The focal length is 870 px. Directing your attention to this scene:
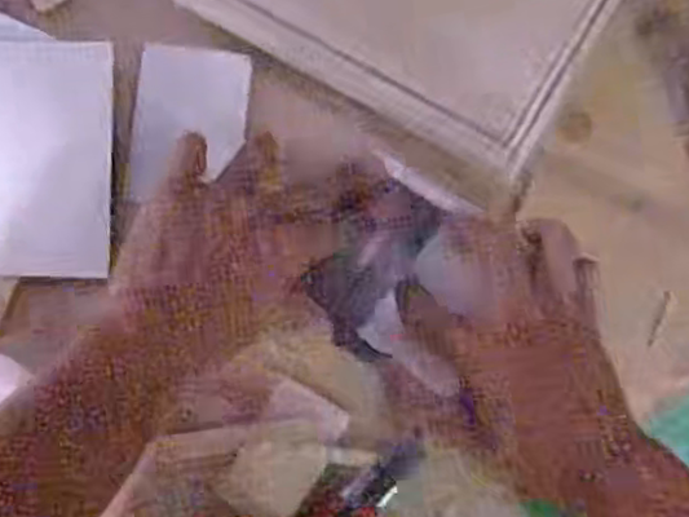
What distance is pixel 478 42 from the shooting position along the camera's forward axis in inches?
18.94

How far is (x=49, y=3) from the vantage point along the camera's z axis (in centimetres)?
49.0

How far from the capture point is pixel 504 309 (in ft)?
1.614

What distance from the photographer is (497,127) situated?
1.568 ft

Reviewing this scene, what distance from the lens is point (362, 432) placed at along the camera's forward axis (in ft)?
1.707

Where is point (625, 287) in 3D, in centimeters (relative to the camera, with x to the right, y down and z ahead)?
(15.5, 1.6, 53.9)

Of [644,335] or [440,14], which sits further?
[644,335]

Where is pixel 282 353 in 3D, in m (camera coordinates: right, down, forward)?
(-0.038, 0.056, 0.516)

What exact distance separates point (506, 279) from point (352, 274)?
83 millimetres

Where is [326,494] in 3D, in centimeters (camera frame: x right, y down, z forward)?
(-1.3, 13.8, 52.3)

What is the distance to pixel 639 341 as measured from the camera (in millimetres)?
538

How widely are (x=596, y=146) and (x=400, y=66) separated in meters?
0.129

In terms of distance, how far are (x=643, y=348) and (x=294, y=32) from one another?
0.874 ft

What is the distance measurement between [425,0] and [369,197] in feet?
0.361

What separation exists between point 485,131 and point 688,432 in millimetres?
209

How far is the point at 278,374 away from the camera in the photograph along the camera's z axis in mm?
517

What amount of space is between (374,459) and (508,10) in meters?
0.260

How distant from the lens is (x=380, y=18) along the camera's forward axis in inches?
18.93

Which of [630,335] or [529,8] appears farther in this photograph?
[630,335]

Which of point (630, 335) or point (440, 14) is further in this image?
point (630, 335)

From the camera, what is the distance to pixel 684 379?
0.540 m
